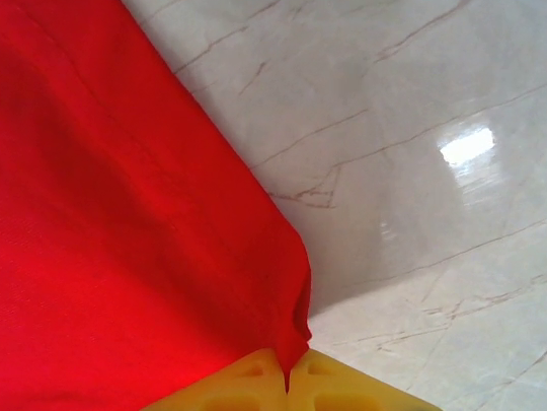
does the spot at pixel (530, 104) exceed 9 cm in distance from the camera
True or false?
false
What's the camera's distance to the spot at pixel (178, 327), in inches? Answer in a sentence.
From where the picture was taken, the spot at pixel (178, 327) is about 3.8 in away.
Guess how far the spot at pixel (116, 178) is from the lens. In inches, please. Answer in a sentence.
Looking through the camera, the spot at pixel (116, 178) is about 3.2 in away.
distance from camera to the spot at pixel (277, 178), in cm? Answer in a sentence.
The depth of the spot at pixel (277, 178) is 8.2 cm.
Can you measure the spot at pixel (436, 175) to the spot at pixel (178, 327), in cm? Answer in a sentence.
The straight-line distance between the spot at pixel (436, 175) and the spot at pixel (178, 327) is 6.9 cm.
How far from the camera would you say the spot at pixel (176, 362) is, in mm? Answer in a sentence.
The camera is separated from the spot at pixel (176, 362) by 102 mm.
